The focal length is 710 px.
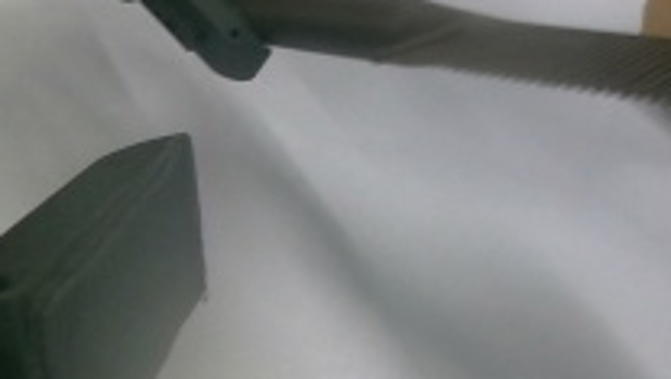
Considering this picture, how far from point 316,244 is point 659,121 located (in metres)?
0.14

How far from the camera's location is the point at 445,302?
0.24m

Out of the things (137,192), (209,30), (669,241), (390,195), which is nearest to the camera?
(137,192)

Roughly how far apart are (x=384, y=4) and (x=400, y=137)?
0.349 feet

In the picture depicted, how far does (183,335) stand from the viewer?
0.25m

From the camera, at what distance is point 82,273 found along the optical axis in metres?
0.07

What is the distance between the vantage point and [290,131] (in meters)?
0.29

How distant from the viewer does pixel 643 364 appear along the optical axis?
0.21 meters

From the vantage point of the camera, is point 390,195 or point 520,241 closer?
point 520,241

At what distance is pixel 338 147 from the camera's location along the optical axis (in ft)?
0.94

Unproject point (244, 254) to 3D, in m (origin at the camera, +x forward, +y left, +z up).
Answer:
(0.262, 0.031, -0.022)

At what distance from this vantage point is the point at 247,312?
0.812ft

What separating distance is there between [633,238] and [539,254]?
3.4cm

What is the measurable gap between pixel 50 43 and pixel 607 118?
261 mm

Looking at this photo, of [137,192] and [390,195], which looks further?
[390,195]

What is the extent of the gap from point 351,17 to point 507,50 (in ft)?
0.15

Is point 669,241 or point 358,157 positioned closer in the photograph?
point 669,241

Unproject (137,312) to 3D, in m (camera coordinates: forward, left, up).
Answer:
(0.077, 0.020, -0.012)

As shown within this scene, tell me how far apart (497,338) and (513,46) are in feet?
0.34

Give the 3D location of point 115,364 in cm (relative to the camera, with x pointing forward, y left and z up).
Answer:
(7.3, 2.1, -1.6)

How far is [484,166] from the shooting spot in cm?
26.9

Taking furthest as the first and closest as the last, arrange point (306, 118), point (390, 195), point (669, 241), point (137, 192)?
point (306, 118)
point (390, 195)
point (669, 241)
point (137, 192)

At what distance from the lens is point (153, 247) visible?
0.08m
